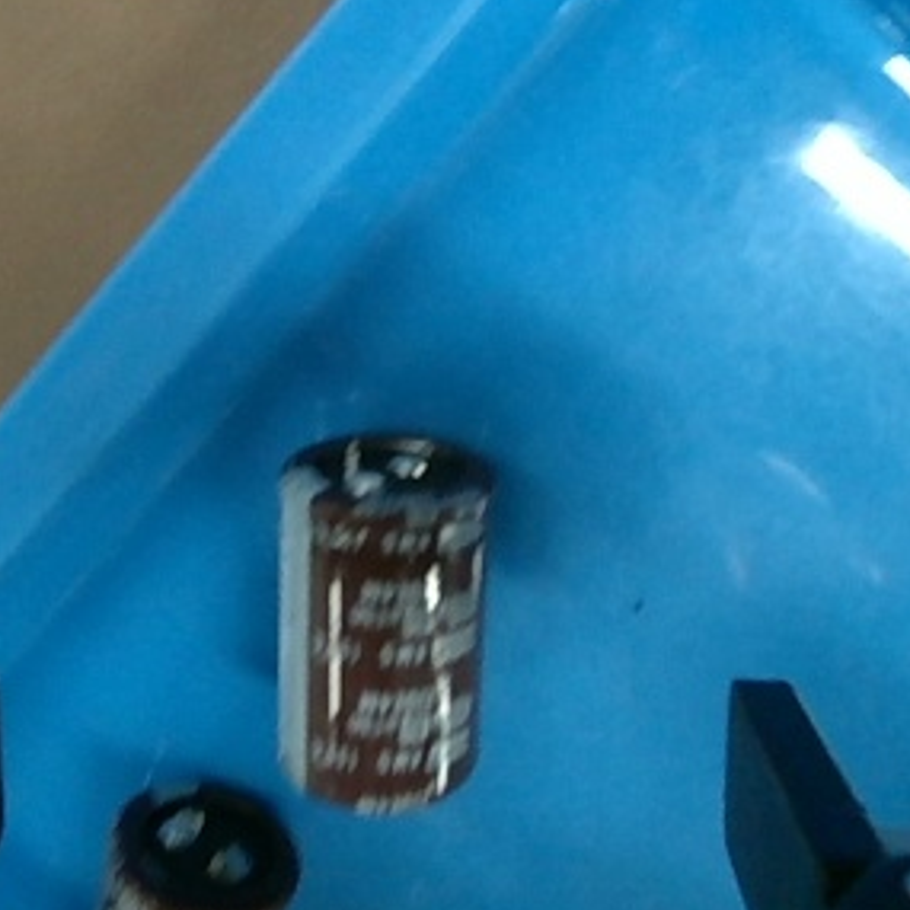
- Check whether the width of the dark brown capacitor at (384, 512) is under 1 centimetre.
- No
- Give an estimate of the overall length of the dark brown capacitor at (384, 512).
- 5.1 centimetres
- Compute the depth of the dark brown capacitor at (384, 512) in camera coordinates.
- 16.2 centimetres
